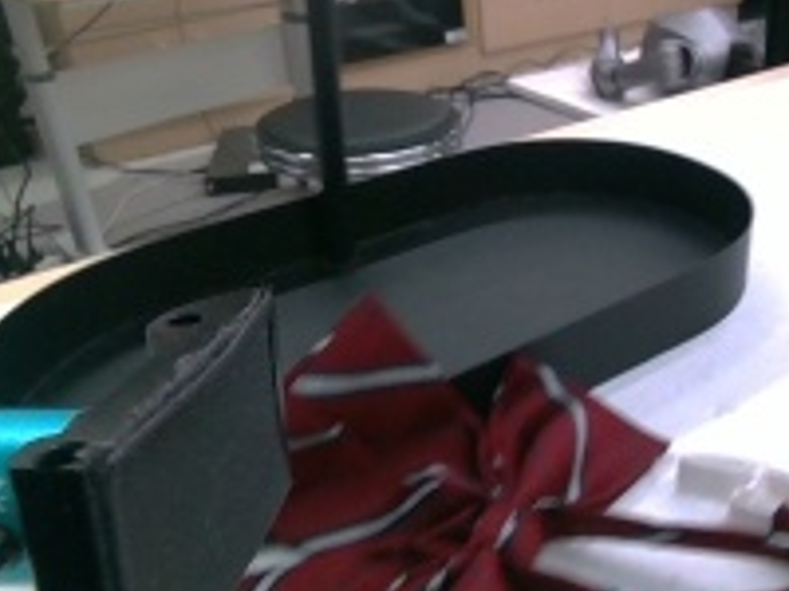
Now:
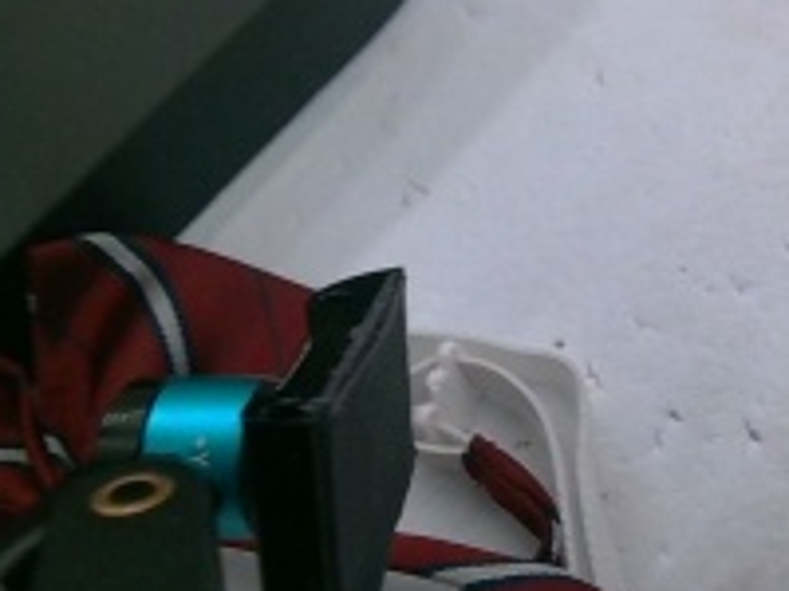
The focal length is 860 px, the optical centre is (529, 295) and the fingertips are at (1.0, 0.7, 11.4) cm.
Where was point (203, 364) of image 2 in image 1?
[590, 459]
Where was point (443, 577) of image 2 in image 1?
[772, 545]
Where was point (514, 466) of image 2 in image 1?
out of view
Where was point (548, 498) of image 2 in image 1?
out of view
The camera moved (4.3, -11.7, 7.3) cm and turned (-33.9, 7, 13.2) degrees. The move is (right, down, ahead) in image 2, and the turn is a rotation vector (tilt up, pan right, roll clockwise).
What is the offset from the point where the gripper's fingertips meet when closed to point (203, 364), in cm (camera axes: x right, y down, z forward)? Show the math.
In image 1: (590, 459)
Lens distortion: small
With the camera's turn undone = (590, 459) rotated by (33.9, -7, -13.2) degrees = (458, -75)
Shift in y = -75 − 364 = -439 px
Pixels from centre = -75 − 295 = -370 px
Depth = (focal length × move down − pixels from centre × move ahead) ÷ shift = (860 × (-11.7) − (-370) × 7.3) ÷ (-439) = (-10062 − (-2701)) ÷ (-439) = -7361 ÷ (-439) = 16.8 cm
Right of the camera = (x − centre x) × depth ÷ focal length = (203 − 529) × 16.8 ÷ 860 = -6.4 cm
Down from the camera = (y − centre y) × depth ÷ focal length = (364 − 295) × 16.8 ÷ 860 = 1.3 cm
Offset = (right, down, depth) − fingertips = (-6.4, 1.3, 16.8) − (1.0, 0.7, 11.4) = (-7.4, 0.6, 5.4) cm
Would the fingertips close on that exact spot? no
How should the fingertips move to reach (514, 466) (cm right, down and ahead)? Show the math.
In image 1: out of view, so can't triangulate
Depth by eye ≈ 14.8 cm
Right of the camera = (x − centre x) × depth ÷ focal length = (514 − 529) × 14.8 ÷ 860 = -0.3 cm
Down from the camera = (y − centre y) × depth ÷ focal length = (466 − 295) × 14.8 ÷ 860 = 2.9 cm
Offset = (right, down, depth) − fingertips = (-0.3, 2.9, 14.8) − (1.0, 0.7, 11.4) = (-1.3, 2.2, 3.4) cm
Would the fingertips close on that exact spot? no
